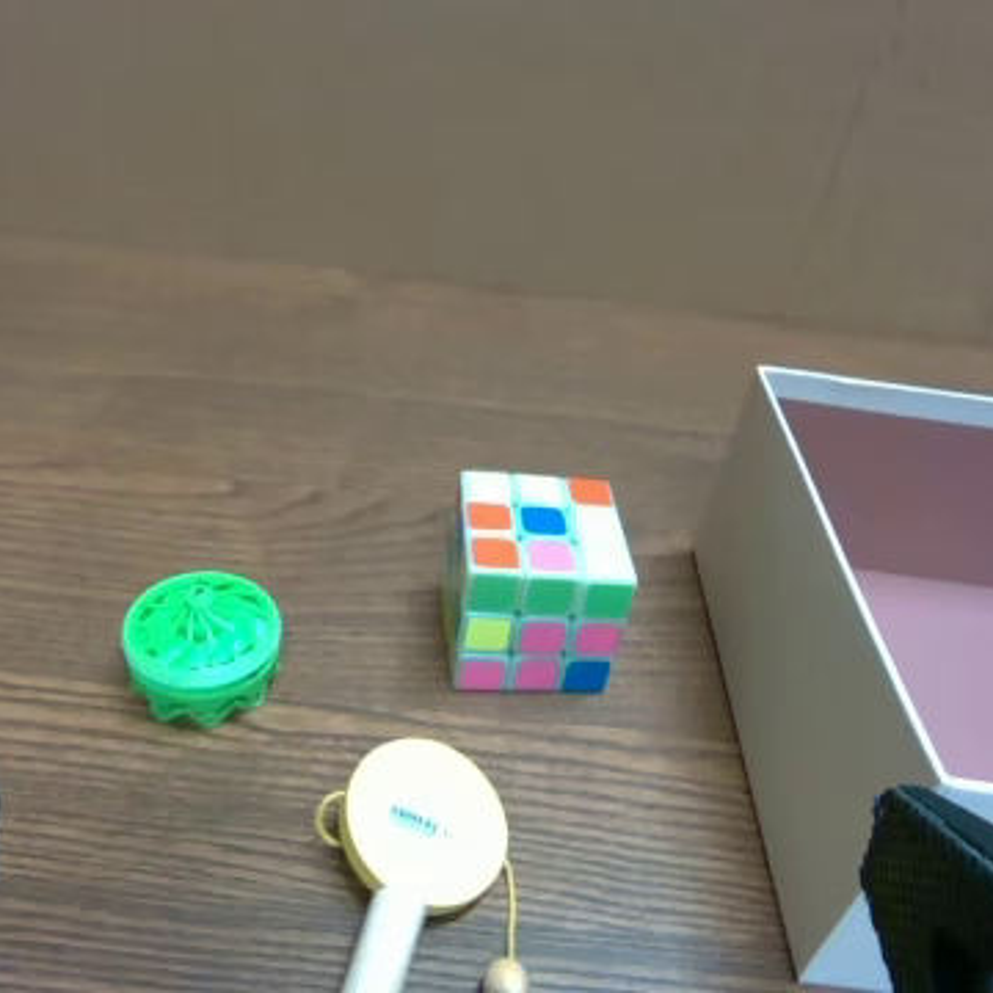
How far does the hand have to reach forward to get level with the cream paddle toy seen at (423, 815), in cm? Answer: Around 12.1 centimeters
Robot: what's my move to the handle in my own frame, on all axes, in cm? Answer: Left: 1.0 centimeters, then down: 12.9 centimeters, then forward: 9.3 centimeters
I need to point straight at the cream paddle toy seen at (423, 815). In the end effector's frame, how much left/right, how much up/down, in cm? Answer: Left: 0.3 centimeters, then down: 12.3 centimeters
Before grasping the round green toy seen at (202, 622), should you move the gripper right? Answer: No
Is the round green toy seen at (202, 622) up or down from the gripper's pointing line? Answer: Down
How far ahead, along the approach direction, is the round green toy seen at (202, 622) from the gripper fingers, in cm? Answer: Around 17.9 centimeters
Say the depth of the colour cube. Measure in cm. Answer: Around 28.9 centimeters
